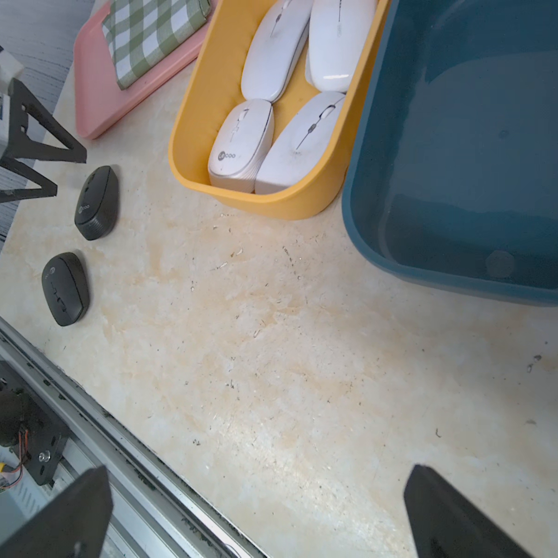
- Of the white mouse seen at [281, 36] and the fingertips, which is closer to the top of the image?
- the white mouse seen at [281, 36]
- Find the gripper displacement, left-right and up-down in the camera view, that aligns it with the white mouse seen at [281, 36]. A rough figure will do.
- right: 16 mm, up: 158 mm
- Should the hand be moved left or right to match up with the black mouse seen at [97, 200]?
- left
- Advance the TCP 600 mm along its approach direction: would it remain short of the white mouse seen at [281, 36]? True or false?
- false
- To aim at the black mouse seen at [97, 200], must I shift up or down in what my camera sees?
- up
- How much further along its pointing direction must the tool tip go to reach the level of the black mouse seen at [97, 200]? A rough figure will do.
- 324 mm
